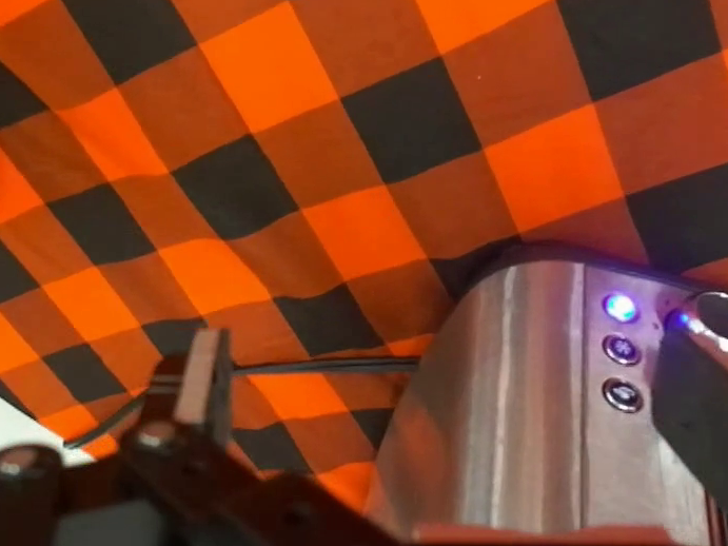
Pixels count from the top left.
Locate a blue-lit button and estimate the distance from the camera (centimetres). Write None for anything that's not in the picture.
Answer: (x=621, y=307), 26.1 cm
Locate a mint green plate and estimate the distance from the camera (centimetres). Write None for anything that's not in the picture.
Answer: None
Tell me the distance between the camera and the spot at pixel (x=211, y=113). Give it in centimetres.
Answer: 29.3
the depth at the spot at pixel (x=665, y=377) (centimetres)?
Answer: 16.4
